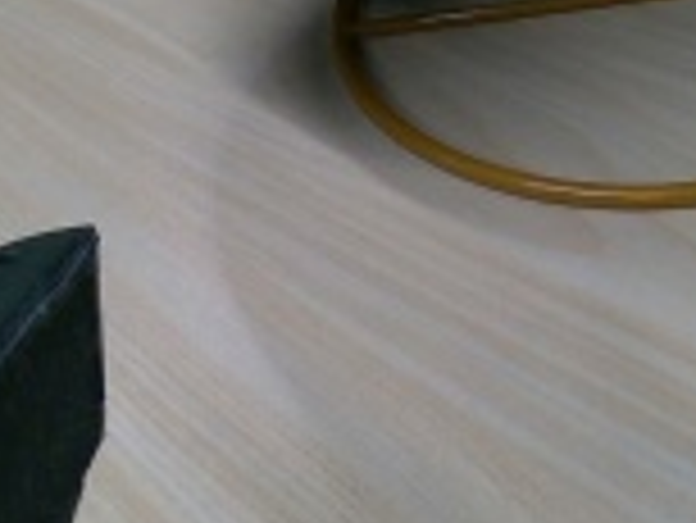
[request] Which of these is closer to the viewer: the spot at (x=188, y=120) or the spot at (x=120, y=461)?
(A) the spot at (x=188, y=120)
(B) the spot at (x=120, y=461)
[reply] B
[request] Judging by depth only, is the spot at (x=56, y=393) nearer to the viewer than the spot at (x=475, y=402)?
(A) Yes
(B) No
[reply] A
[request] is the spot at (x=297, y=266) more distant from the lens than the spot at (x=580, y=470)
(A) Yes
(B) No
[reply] A
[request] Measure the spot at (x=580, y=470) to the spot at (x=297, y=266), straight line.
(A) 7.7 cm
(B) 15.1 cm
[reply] A
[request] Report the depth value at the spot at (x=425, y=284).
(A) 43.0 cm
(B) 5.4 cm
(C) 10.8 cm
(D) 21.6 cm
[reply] D
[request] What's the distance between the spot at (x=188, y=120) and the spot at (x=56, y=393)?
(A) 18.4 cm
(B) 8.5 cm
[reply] A
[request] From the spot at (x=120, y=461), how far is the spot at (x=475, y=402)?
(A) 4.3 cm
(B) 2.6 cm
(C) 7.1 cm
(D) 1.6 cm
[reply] C
